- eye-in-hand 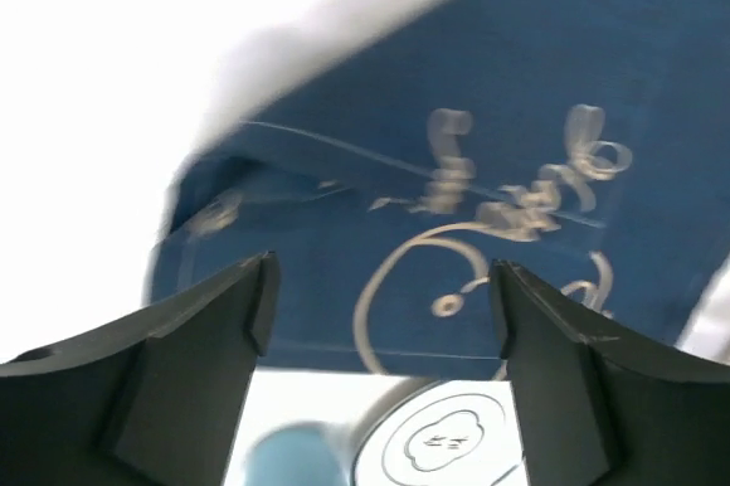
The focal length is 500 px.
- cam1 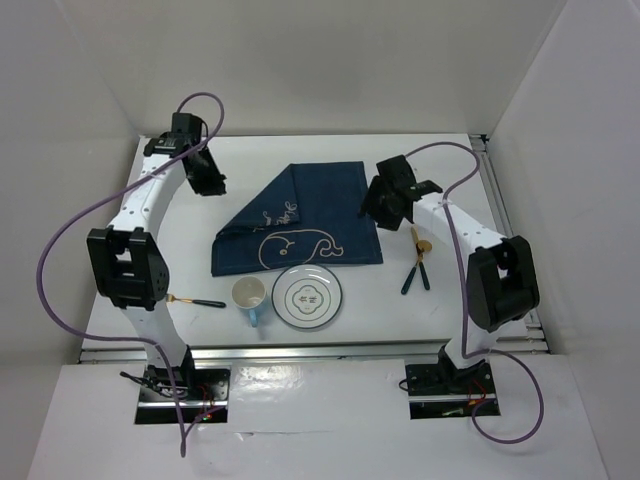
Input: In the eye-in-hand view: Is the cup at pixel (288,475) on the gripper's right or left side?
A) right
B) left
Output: B) left
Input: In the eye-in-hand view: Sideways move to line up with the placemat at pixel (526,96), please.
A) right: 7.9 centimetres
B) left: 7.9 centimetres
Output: A) right: 7.9 centimetres
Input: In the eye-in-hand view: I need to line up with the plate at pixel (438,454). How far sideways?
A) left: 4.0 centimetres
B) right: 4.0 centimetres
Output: B) right: 4.0 centimetres
